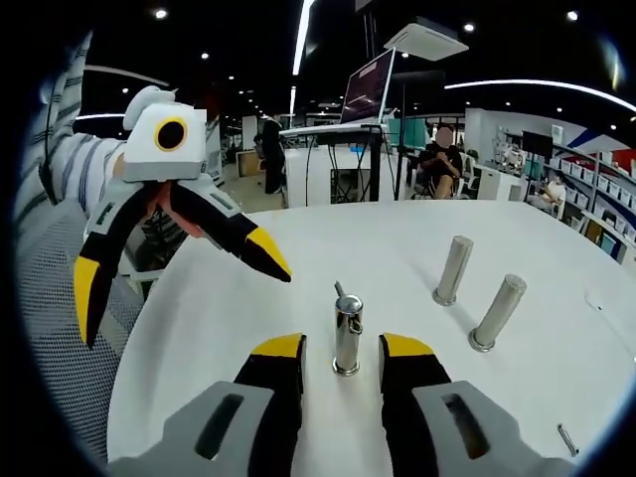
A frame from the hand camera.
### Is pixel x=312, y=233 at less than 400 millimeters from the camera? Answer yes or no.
Yes

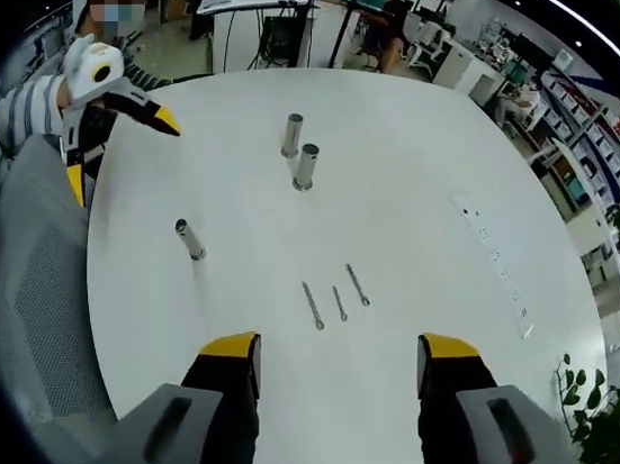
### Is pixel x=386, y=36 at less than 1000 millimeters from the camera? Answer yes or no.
No

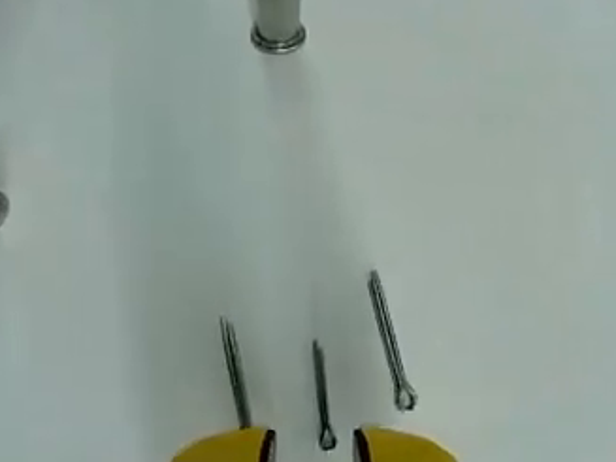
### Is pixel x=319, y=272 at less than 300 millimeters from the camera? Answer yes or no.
Yes

